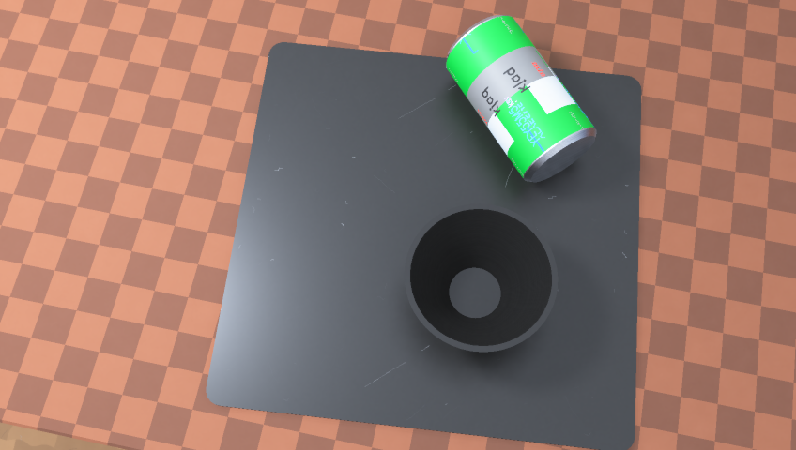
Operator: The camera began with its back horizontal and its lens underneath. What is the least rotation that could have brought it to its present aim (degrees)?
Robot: 19 deg
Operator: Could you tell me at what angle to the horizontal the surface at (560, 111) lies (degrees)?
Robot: 14 deg
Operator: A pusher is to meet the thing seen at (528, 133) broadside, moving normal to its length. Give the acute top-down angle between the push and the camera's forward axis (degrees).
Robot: 59 deg
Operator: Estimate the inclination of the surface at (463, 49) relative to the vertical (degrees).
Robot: 45 deg
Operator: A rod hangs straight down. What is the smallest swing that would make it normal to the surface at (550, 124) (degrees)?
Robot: 9 deg
